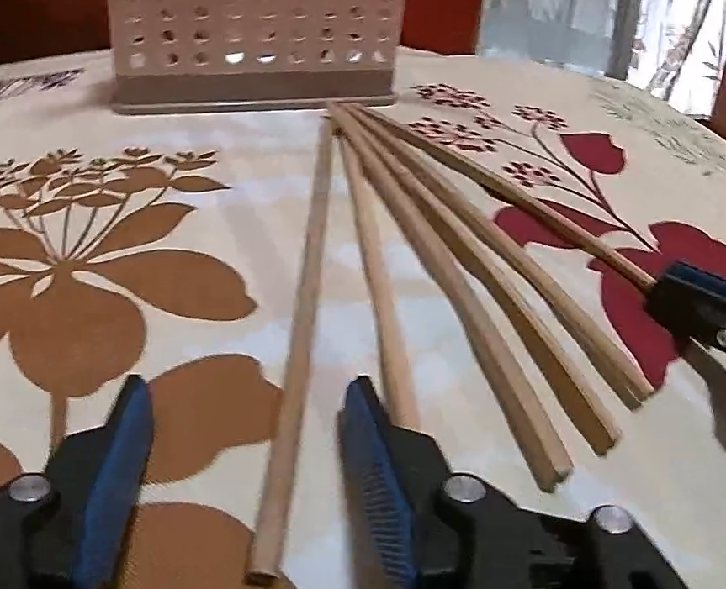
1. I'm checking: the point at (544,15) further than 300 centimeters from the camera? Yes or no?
No.
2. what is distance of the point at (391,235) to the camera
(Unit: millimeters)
201 millimeters.
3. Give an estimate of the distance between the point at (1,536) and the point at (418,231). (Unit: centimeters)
17.2 centimeters.
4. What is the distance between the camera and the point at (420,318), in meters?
0.165 meters.
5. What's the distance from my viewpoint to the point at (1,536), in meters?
0.056 meters.
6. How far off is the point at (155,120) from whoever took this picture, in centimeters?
26.7 centimeters.
